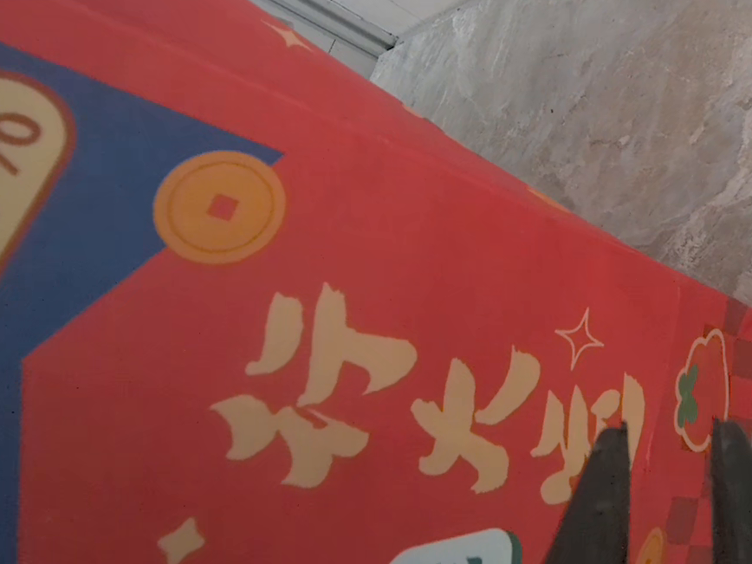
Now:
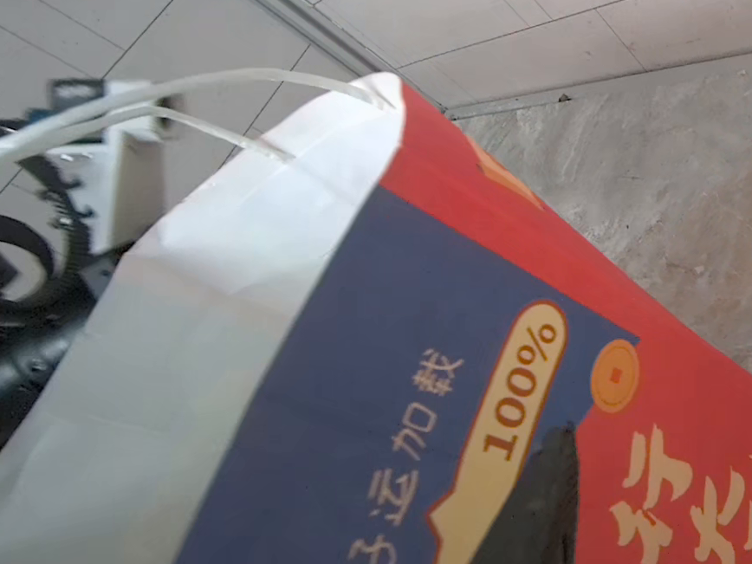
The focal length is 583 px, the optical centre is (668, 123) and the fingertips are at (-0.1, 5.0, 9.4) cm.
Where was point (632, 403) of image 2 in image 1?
[265, 251]
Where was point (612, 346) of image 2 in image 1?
[209, 161]
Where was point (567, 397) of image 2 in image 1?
[86, 236]
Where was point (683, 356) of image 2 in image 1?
[407, 190]
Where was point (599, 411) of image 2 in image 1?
[181, 261]
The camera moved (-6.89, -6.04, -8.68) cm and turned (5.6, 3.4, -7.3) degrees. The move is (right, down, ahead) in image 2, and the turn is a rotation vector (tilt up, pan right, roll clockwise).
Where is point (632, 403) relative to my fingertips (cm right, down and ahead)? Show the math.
Match in image 1: (265, 251)
Lens distortion: small
Without the rotation = (265, 251) rotated by (-5.6, -3.4, 7.3) degrees = (183, 261)
Parallax in x = 183 - 632 = -449 px
Pixels from centre = 183 - 668 = -485 px
Depth = (focal length · move right - pixels from centre · move ahead) / parallax = (583 · (-6.89) - (-485) · (-8.68)) / (-449) = (-4016.87 - 4209.8) / (-449) = -8226.67 / (-449) = 18.3 cm
Right of the camera ≈ -1.1 cm
Down from the camera ≈ 8.2 cm
Offset = (right, down, depth) - fingertips = (-1.1, 8.2, 18.3) - (-0.1, 5.0, 9.4) = (-1.0, 3.2, 8.9) cm
Would the fingertips close on that exact spot? no
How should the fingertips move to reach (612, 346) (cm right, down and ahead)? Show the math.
Match in image 1: (209, 161)
Lens distortion: small
Without the rotation = (209, 161) rotated by (-5.6, -3.4, 7.3) degrees = (142, 157)
Parallax in x = 142 - 612 = -470 px
Pixels from centre = 142 - 668 = -526 px
Depth = (focal length · move right - pixels from centre · move ahead) / parallax = (583 · (-6.89) - (-526) · (-8.68)) / (-470) = (-4016.87 - 4565.68) / (-470) = -8582.55 / (-470) = 18.3 cm
Right of the camera ≈ -1.7 cm
Down from the camera ≈ 6.5 cm
Offset = (right, down, depth) - fingertips = (-1.7, 6.5, 18.3) - (-0.1, 5.0, 9.4) = (-1.6, 1.5, 8.9) cm
Would the fingertips close on that exact spot? no
